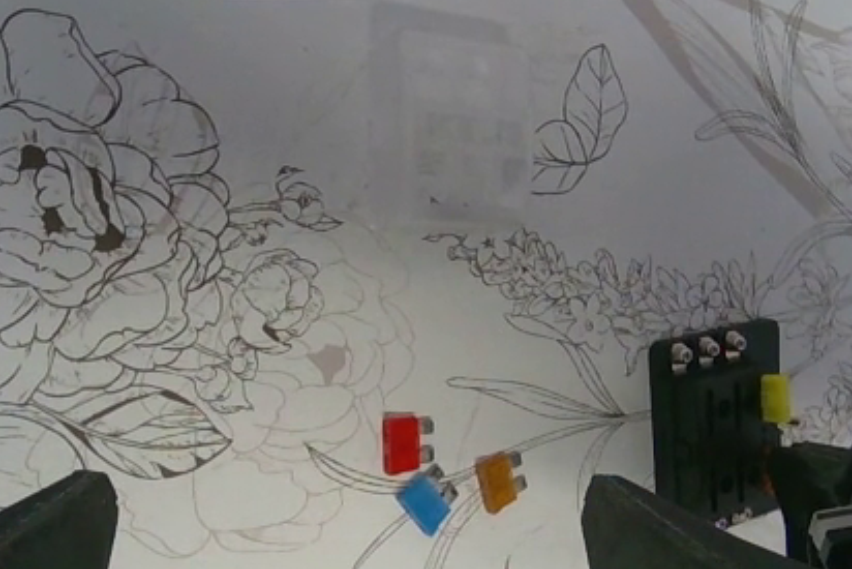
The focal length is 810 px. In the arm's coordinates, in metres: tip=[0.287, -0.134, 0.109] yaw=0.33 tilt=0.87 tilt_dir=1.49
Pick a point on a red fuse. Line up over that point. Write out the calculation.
Red fuse: at (408, 452)
Going straight down, the gripper lands at: (186, 420)
Gap right in the image ~ 0.075 m
Gap up in the image ~ -0.015 m
Image right, in the arm's axes = (cos(yaw), sin(yaw)) = (cos(0.33), sin(0.33)) = (0.946, 0.324)
Image up, in the arm's axes = (-sin(yaw), cos(yaw)) = (-0.324, 0.946)
Move = gap right * image right + gap up * image up = 0.075 * (0.946, 0.324) + (-0.015) * (-0.324, 0.946) = (0.076, 0.010) m
New position = tip + move = (0.287, -0.134) + (0.076, 0.010) = (0.363, -0.124) m
Distance to move = sqrt(0.076**2 + 0.010**2) = 0.077 m
Lined up before moving (within 0.02 m)? 0.077 >= 0.02, so no
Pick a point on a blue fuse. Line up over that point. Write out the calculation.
Blue fuse: at (427, 497)
Going straight down, the gripper lands at: (186, 420)
Gap right in the image ~ 0.082 m
Gap up in the image ~ -0.031 m
Image right, in the arm's axes = (cos(yaw), sin(yaw)) = (cos(0.33), sin(0.33)) = (0.946, 0.324)
Image up, in the arm's axes = (-sin(yaw), cos(yaw)) = (-0.324, 0.946)
Move = gap right * image right + gap up * image up = 0.082 * (0.946, 0.324) + (-0.031) * (-0.324, 0.946) = (0.088, -0.003) m
New position = tip + move = (0.287, -0.134) + (0.088, -0.003) = (0.375, -0.137) m
Distance to move = sqrt(0.088**2 + (-0.003)**2) = 0.088 m
Lined up before moving (within 0.02 m)? 0.088 >= 0.02, so no
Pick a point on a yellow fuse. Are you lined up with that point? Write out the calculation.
Yellow fuse: at (495, 470)
Going straight down, the gripper lands at: (186, 420)
Gap right in the image ~ 0.110 m
Gap up in the image ~ -0.024 m
Image right, in the arm's axes = (cos(yaw), sin(yaw)) = (cos(0.33), sin(0.33)) = (0.946, 0.324)
Image up, in the arm's axes = (-sin(yaw), cos(yaw)) = (-0.324, 0.946)
Move = gap right * image right + gap up * image up = 0.110 * (0.946, 0.324) + (-0.024) * (-0.324, 0.946) = (0.112, 0.013) m
New position = tip + move = (0.287, -0.134) + (0.112, 0.013) = (0.399, -0.121) m
Distance to move = sqrt(0.112**2 + 0.013**2) = 0.113 m
Lined up (within 0.02 m)? 0.113 >= 0.02, so no
